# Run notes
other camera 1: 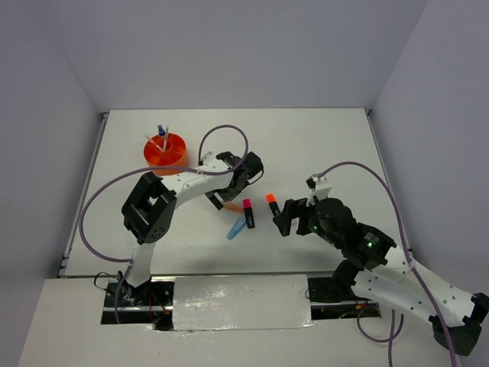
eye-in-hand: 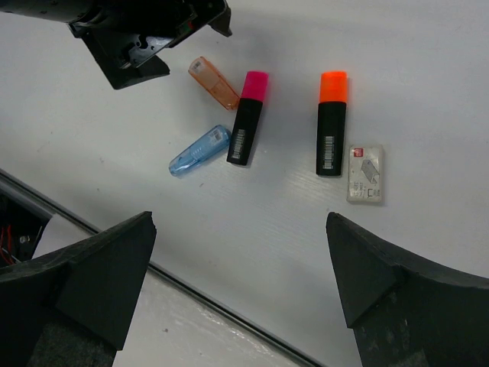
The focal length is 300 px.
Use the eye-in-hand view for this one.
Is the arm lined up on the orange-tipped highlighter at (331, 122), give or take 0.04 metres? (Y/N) N
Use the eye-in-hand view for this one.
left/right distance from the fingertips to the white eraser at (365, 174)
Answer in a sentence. The lateral shift required before the jaws line up with the white eraser at (365, 174) is 0.110 metres to the right.
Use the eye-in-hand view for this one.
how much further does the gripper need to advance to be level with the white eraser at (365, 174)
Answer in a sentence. Looking down the gripper's axis, the fingertips are behind the white eraser at (365, 174) by 0.100 metres.
